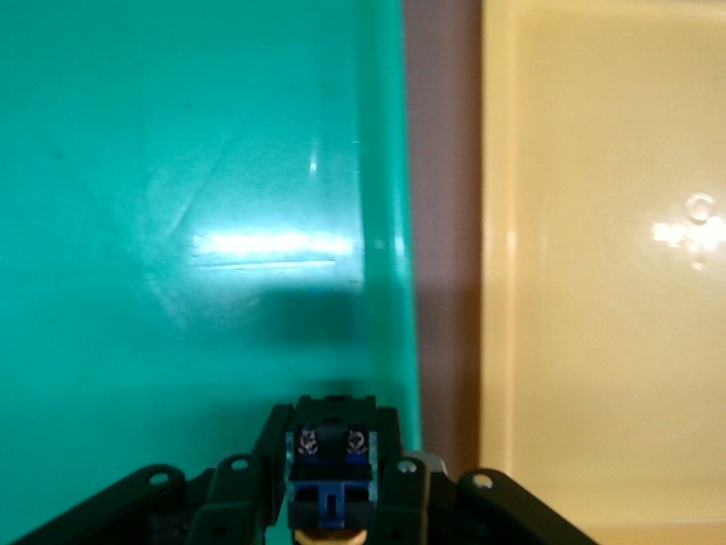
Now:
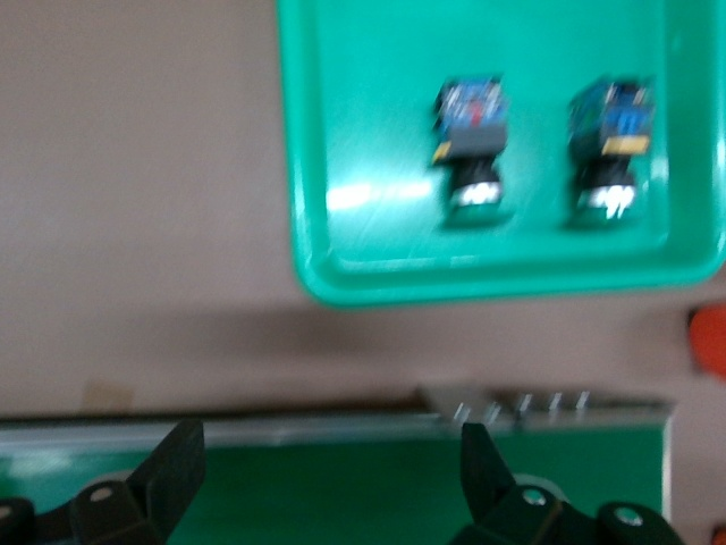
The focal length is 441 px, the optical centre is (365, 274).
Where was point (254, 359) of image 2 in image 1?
out of view
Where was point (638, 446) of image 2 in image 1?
out of view
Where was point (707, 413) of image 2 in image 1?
out of view
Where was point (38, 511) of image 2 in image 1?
on the gripper
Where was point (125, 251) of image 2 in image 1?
out of view
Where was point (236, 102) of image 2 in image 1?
out of view
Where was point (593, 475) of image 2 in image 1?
out of view
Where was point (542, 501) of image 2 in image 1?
on the gripper
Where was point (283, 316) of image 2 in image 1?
out of view
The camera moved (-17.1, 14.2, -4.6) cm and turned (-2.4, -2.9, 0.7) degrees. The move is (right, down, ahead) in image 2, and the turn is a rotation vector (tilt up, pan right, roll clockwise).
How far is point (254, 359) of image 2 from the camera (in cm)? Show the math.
Same point in image 1: out of view, so can't triangulate
Depth ≈ 26.6 cm
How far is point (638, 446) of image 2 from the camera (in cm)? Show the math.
Same point in image 1: out of view, so can't triangulate
Depth ≈ 20.8 cm
